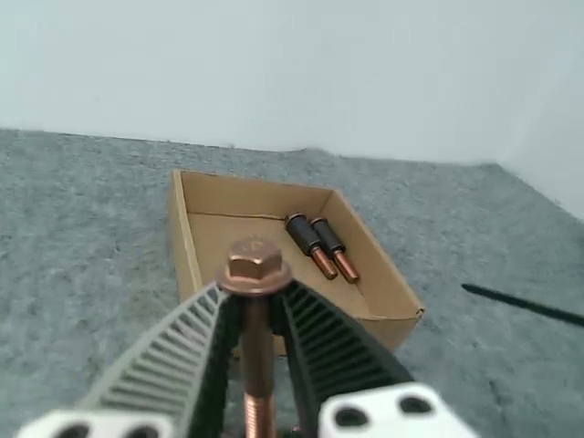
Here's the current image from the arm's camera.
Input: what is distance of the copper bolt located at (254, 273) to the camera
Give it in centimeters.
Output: Maybe 12.1 centimeters.
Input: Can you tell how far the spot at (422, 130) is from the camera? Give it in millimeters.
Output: About 713 millimeters.
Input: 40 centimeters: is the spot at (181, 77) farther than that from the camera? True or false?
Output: true
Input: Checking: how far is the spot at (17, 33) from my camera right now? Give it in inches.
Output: 16.5 inches.
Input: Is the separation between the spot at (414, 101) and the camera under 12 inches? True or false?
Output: false
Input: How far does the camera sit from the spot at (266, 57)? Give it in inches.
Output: Maybe 20.8 inches.
